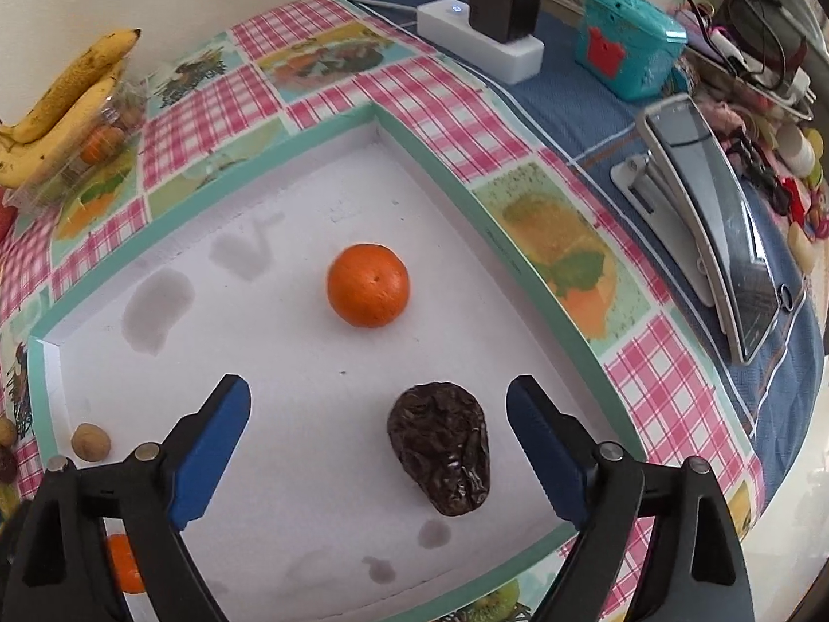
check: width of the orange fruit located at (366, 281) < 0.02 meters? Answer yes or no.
no
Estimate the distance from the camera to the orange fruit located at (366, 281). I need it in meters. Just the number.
0.139
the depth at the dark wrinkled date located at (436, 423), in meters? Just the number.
0.112
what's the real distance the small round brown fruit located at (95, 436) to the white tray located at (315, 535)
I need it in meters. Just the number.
0.135
